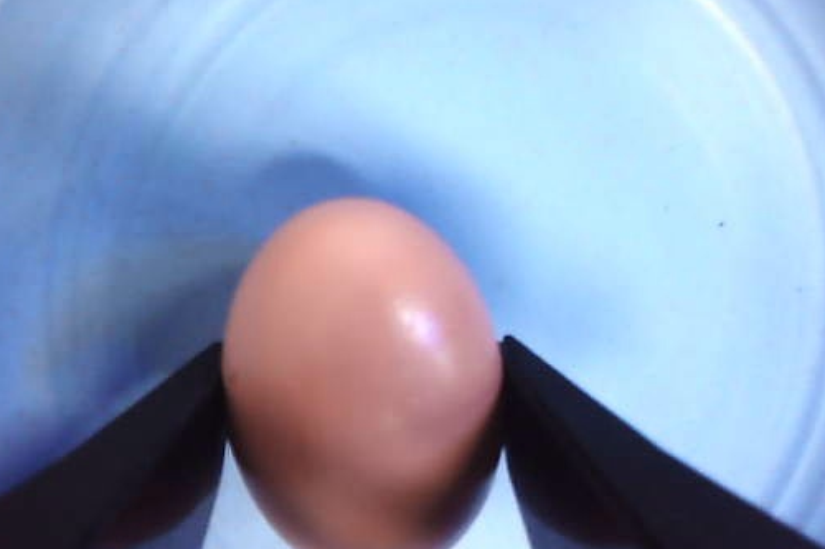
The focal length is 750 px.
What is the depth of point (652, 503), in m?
0.077
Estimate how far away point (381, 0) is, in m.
0.158
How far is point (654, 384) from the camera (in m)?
0.157
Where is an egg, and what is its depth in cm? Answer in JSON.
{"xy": [362, 370], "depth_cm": 10.1}
